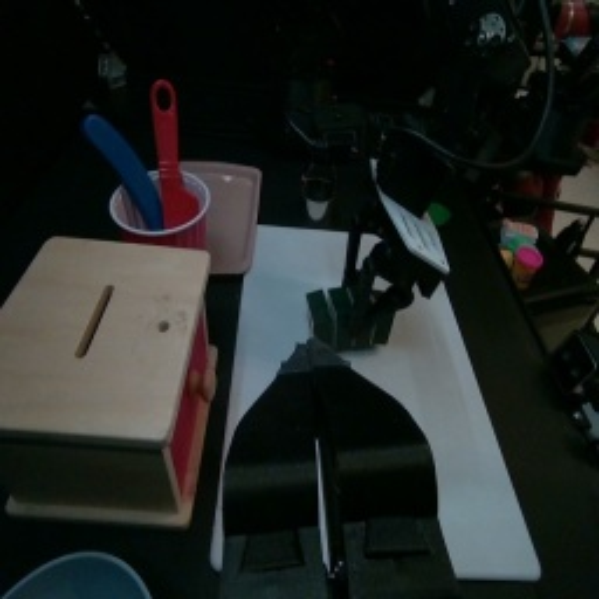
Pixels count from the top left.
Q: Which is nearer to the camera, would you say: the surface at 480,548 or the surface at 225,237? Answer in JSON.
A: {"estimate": "surface at 480,548"}
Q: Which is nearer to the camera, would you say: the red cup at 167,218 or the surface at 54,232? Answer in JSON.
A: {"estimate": "red cup at 167,218"}
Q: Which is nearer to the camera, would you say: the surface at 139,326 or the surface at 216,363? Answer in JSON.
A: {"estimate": "surface at 139,326"}
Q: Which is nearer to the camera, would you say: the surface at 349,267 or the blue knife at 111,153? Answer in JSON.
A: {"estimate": "blue knife at 111,153"}
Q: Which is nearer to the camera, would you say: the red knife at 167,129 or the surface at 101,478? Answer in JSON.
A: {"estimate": "surface at 101,478"}
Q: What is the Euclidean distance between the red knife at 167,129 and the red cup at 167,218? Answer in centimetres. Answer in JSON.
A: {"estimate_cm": 6.2}
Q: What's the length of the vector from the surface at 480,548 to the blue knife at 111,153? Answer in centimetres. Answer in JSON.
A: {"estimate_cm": 37.6}
